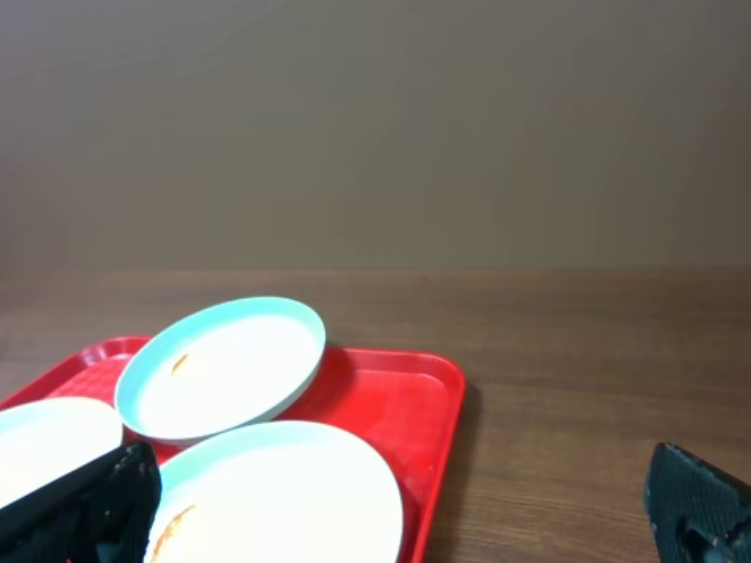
[request] Is 20cm more than the distance from the fingertips to the tray at (415,398)? (Y/N)
[reply] N.
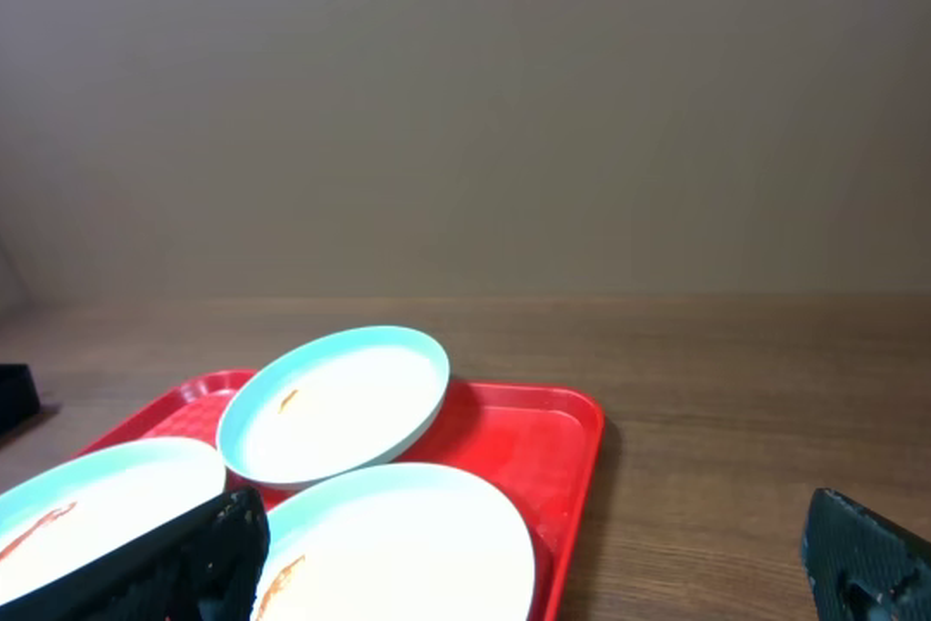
[request] Is 40cm more than the distance from the fingertips to the red tray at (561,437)? (Y/N)
[reply] Y.
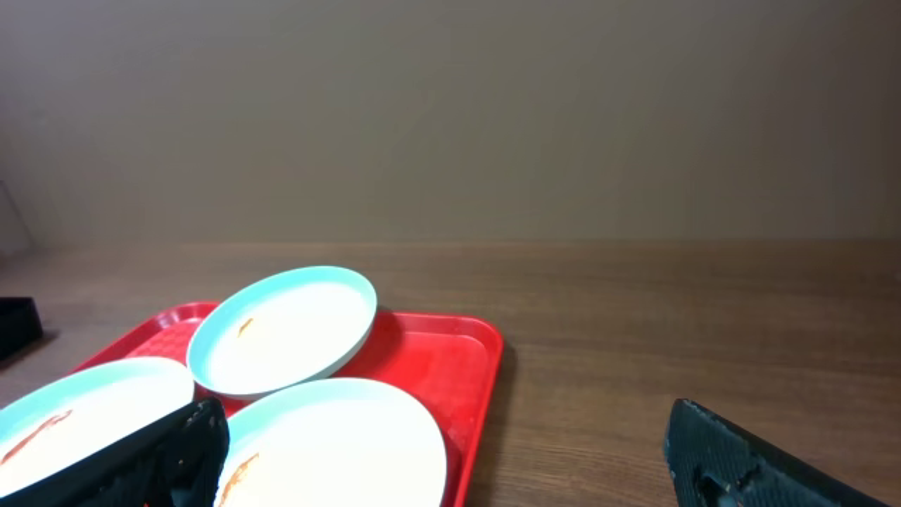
[request] Is 20cm more than the distance from the fingertips to the red tray at (472,369)? (Y/N)
[reply] N.
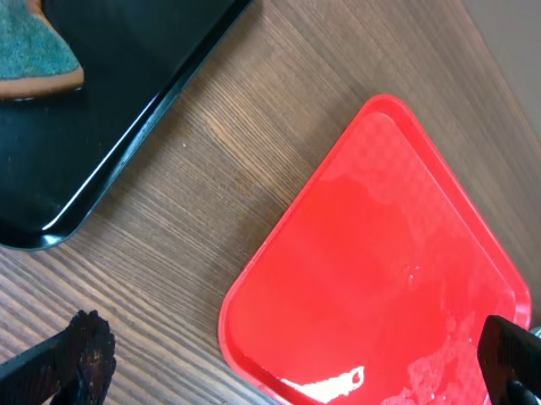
[request] Is 44cm more than the distance from the fingertips to the sponge? (Y/N)
[reply] Y.
